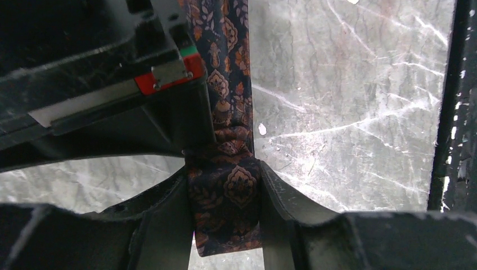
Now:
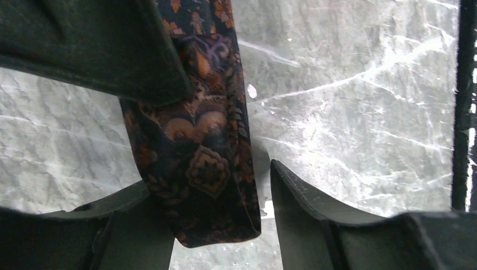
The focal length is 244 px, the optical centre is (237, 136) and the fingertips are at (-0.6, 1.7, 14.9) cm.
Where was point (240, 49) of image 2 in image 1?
[254, 93]
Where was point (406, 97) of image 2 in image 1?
[393, 145]
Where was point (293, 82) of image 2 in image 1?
[298, 125]
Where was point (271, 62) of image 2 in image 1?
[281, 106]
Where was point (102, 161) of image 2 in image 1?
[126, 176]
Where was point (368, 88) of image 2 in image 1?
[362, 135]
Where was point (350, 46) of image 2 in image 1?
[350, 99]
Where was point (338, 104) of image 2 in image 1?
[335, 146]
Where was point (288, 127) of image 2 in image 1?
[290, 162]
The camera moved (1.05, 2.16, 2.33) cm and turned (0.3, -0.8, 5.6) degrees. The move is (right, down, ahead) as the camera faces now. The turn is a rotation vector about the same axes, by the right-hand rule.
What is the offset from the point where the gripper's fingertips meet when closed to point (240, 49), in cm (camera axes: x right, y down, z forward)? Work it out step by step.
In image 1: (254, 93)
Lens distortion: small
Without the rotation = (254, 93) rotated by (-0.3, 0.8, -5.6) degrees = (253, 93)
Shift in y = 93 - 49 = 44 px
Pixels from centre = 93 - 136 = -43 px
Depth = (focal length · move down - pixels from centre · move ahead) / shift = (244 · 2.16 - (-43) · 2.33) / 44 = (527.04 - (-100.19)) / 44 = 627.23 / 44 = 14.3 cm
Right of the camera = (x - centre x) · depth / focal length = (240 - 237) · 14.3 / 244 = 0.2 cm
Down from the camera = (y - centre y) · depth / focal length = (49 - 136) · 14.3 / 244 = -5.1 cm
Offset = (right, down, depth) - fingertips = (0.2, -5.1, 14.3) - (-0.6, 1.7, 14.9) = (0.8, -6.8, -0.6) cm
Is that point where the fingertips would close? no
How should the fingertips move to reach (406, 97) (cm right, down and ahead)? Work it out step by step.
In image 1: (393, 145)
Lens distortion: small
Without the rotation = (393, 145) rotated by (-0.3, 0.8, -5.6) degrees = (398, 131)
Shift in y = 131 - 97 = 34 px
Pixels from centre = 131 - 136 = -5 px
Depth = (focal length · move down - pixels from centre · move ahead) / shift = (244 · 2.16 - (-5) · 2.33) / 34 = (527.04 - (-11.65)) / 34 = 538.69 / 34 = 15.8 cm
Right of the camera = (x - centre x) · depth / focal length = (406 - 237) · 15.8 / 244 = 10.9 cm
Down from the camera = (y - centre y) · depth / focal length = (97 - 136) · 15.8 / 244 = -2.5 cm
Offset = (right, down, depth) - fingertips = (10.9, -2.5, 15.8) - (-0.6, 1.7, 14.9) = (11.5, -4.2, 0.9) cm
Is that point where the fingertips would close? no
